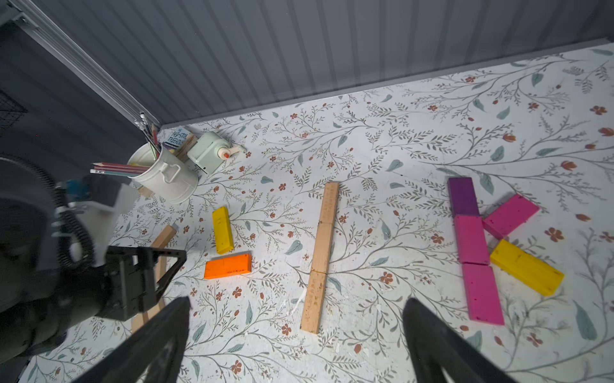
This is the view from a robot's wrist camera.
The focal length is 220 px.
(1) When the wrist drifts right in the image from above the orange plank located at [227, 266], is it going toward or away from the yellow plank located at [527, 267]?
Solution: toward
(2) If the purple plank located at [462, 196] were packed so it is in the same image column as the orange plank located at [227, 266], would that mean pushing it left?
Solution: yes
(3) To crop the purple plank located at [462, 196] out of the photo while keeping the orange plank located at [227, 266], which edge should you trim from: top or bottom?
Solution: top
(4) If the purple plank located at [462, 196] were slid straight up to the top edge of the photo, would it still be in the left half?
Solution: no
